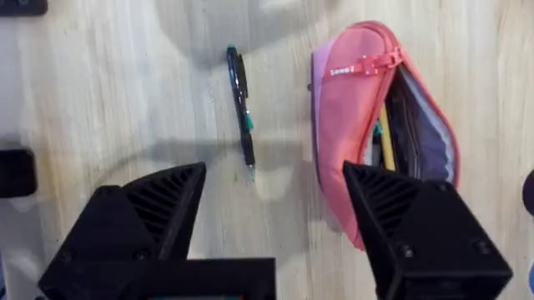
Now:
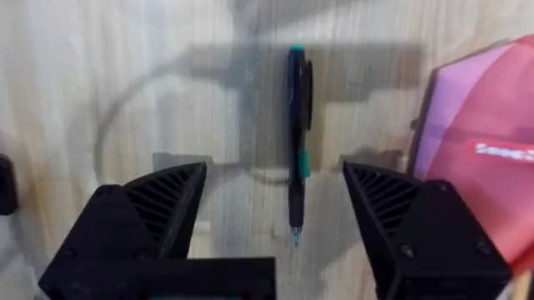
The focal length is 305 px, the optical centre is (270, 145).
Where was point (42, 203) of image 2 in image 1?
[56, 182]
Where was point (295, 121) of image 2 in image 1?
[238, 91]
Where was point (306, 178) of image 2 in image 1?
[251, 130]
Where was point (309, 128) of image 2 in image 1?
[247, 97]
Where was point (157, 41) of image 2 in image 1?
[142, 53]
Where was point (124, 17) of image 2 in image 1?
[119, 41]
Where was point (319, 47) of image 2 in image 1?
[245, 44]
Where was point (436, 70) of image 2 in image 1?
[314, 53]
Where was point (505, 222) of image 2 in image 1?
[356, 110]
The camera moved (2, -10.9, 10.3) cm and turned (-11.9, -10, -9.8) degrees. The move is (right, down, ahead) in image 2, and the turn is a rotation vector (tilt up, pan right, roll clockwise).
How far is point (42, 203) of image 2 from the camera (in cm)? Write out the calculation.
Match in image 1: (56, 182)
Lens distortion: small
Corrected for the turn = (56, 182) rotated by (11.9, 10, 9.8) degrees = (128, 89)
Parallax in y = 89 - 203 = -114 px
Pixels from centre = 89 - 145 = -56 px
Depth = (focal length · move down - pixels from centre · move ahead) / parallax = (305 · (-10.9) - (-56) · 10.3) / (-114) = (-3324.5 - (-576.8)) / (-114) = -2747.7 / (-114) = 24.1 cm
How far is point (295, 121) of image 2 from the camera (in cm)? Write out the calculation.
Match in image 1: (238, 91)
Lens distortion: small
Corrected for the turn = (238, 91) rotated by (11.9, 10, 9.8) degrees = (307, 22)
Parallax in y = 22 - 121 = -99 px
Pixels from centre = 22 - 145 = -123 px
Depth = (focal length · move down - pixels from centre · move ahead) / parallax = (305 · (-10.9) - (-123) · 10.3) / (-99) = (-3324.5 - (-1266.9)) / (-99) = -2057.6 / (-99) = 20.8 cm
